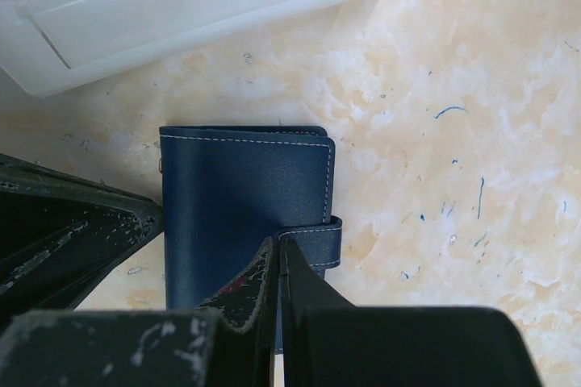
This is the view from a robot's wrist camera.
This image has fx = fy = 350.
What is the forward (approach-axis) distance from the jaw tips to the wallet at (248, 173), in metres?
about 0.021m
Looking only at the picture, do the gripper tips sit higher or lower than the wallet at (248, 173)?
lower
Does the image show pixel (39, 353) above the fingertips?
no
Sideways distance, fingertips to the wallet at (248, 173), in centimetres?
1.4cm left
